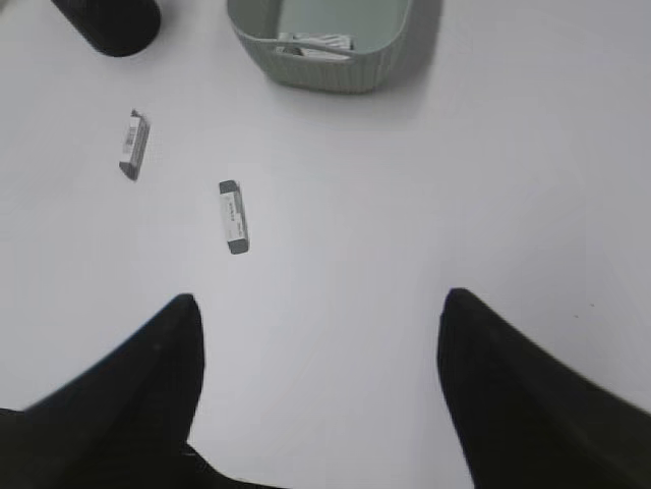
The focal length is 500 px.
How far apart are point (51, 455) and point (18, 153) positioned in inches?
19.21

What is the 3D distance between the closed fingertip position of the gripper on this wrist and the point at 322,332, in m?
0.297

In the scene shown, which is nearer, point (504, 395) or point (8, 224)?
point (504, 395)

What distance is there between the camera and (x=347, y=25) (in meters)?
0.474

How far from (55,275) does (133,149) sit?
12.9 centimetres

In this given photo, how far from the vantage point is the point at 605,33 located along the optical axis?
0.454 meters

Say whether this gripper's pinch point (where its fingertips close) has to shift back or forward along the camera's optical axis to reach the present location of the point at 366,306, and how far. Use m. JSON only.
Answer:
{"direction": "forward", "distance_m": 0.292}

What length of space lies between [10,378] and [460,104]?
45.2 centimetres

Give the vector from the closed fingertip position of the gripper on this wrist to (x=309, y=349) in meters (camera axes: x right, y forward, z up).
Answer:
(-0.013, 0.288, -0.076)

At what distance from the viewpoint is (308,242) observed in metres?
0.429

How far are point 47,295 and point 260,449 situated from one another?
0.740 ft

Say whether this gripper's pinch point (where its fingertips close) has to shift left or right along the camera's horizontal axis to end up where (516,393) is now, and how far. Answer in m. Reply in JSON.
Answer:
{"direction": "right", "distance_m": 0.031}

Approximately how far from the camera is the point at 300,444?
0.394m

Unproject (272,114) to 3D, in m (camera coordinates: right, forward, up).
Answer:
(-0.051, 0.460, 0.102)

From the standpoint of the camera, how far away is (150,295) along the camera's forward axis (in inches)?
16.87

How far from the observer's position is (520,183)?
0.427 metres

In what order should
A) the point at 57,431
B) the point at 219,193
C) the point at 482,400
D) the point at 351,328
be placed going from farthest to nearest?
the point at 219,193 > the point at 351,328 > the point at 482,400 > the point at 57,431

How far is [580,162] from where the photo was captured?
1.405 ft

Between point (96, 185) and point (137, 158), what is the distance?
0.147ft

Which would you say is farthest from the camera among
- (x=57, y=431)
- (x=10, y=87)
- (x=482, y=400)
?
(x=10, y=87)

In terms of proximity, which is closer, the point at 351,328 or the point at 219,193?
the point at 351,328

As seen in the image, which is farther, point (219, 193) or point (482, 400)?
point (219, 193)

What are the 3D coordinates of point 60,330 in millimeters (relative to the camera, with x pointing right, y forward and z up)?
(-227, 428, -89)

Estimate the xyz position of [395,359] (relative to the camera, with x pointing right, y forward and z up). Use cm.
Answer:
(5.4, 40.2, -10.7)

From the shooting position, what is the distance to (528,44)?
0.457 m

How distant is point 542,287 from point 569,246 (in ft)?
0.137

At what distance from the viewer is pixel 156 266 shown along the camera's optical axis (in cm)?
43.4
